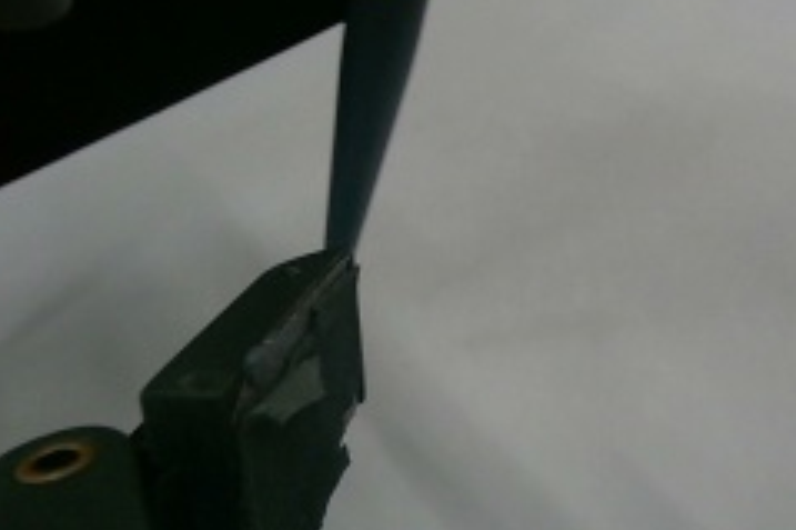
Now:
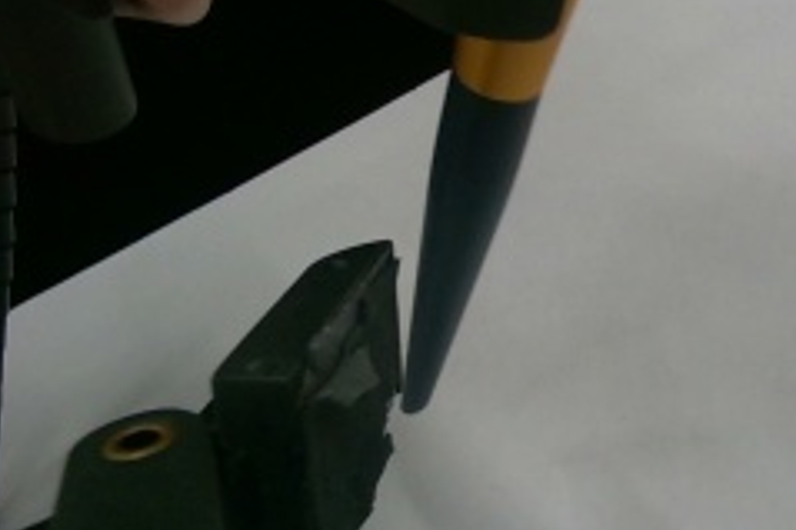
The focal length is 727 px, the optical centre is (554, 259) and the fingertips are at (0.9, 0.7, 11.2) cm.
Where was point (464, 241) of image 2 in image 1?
[371, 127]
